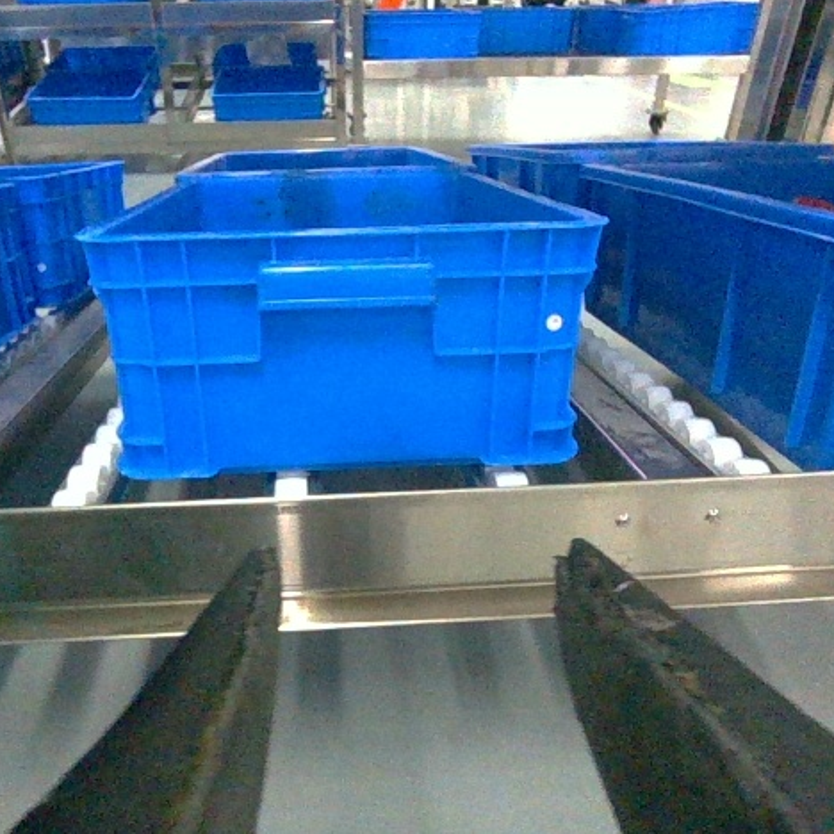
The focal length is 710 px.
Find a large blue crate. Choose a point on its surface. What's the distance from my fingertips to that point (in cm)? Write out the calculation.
Where the fingertips would meet: at (404, 580), depth ≈ 10.1 cm
Large blue crate: at (382, 316), depth ≈ 43.2 cm
Ahead = object depth - fingertip depth = 43.2 - 10.1 = 33.1 cm
Right of the fingertips ≈ 1.6 cm
Down from the fingertips ≈ -8.6 cm
Straight-line distance = sqrt(ahead^2 + right^2 + down^2) = sqrt(33.1^2 + 1.6^2 + (-8.6)^2) = 34.2 cm
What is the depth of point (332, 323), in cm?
43.3
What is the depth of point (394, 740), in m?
0.663
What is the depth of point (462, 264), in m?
0.421
